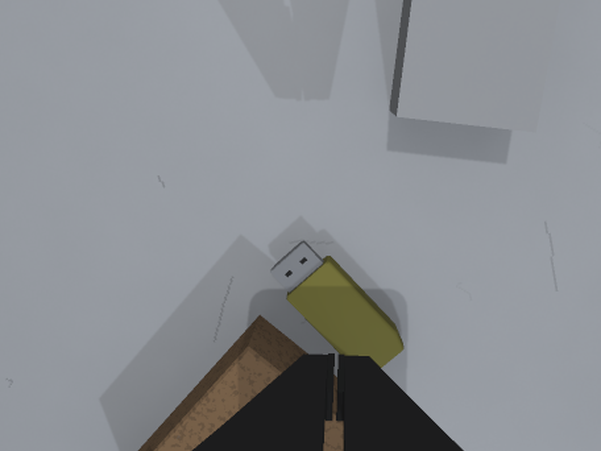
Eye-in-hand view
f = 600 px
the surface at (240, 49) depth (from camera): 174 mm
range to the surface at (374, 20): 169 mm
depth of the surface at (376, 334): 184 mm
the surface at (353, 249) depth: 186 mm
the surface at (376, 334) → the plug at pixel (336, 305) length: 15 mm
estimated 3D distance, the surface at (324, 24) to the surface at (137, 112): 62 mm
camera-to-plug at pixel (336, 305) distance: 183 mm
